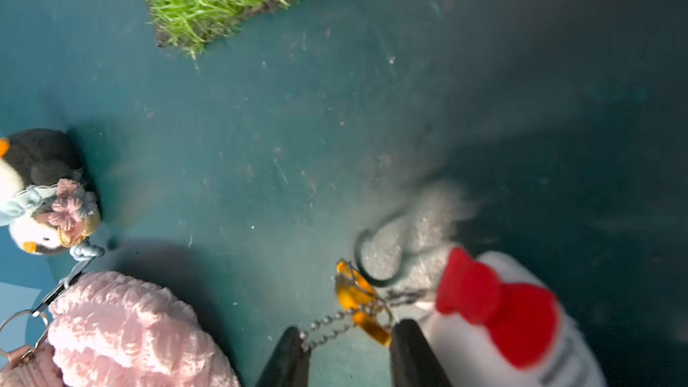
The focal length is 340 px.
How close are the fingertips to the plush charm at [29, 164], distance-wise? 13.7 inches
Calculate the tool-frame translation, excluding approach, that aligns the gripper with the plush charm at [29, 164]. left: 11.0 inches, down: 2.0 inches
